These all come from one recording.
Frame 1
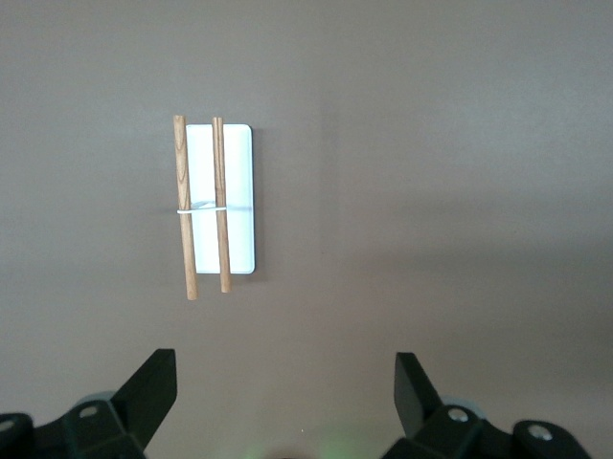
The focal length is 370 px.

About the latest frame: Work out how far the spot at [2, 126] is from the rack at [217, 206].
Around 405 mm.
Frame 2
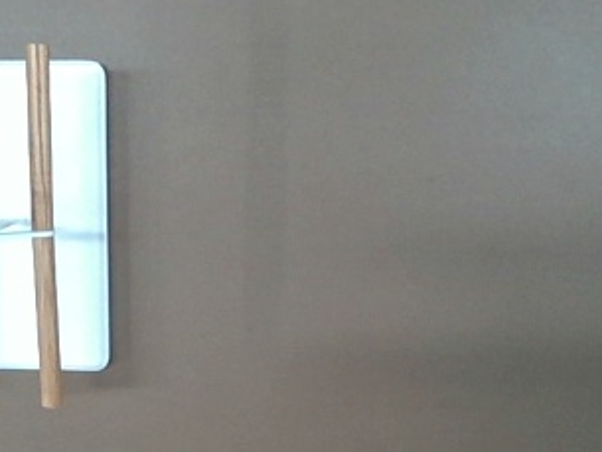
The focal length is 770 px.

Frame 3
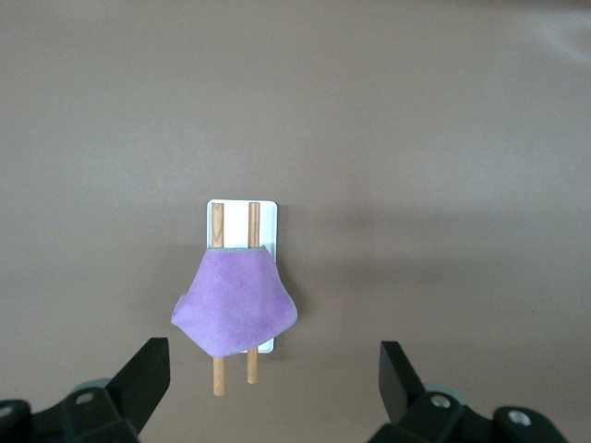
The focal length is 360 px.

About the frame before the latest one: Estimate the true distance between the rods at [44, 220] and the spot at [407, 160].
Around 276 mm, point to point.
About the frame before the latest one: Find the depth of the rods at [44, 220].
Around 485 mm.
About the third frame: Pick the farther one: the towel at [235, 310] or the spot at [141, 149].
That's the spot at [141, 149].
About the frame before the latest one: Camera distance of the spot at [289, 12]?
The depth is 586 mm.
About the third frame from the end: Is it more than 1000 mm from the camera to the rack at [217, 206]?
no
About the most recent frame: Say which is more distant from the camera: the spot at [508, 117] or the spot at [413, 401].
The spot at [508, 117] lies farther out.
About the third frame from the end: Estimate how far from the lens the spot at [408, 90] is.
That's 561 mm.
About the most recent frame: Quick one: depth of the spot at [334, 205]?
Roughly 556 mm.
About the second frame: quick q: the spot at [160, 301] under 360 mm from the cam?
no
